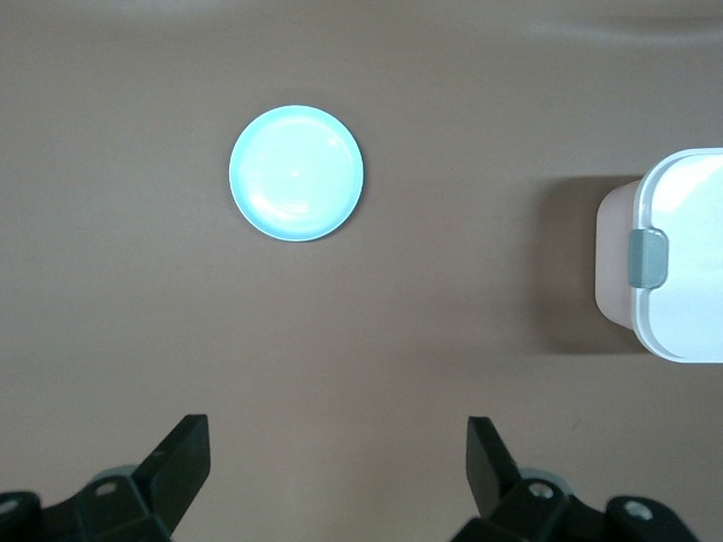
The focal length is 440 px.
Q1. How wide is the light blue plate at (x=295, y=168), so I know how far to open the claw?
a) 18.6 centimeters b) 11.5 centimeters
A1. a) 18.6 centimeters

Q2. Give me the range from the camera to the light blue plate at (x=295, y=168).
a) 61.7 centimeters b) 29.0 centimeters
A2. a) 61.7 centimeters

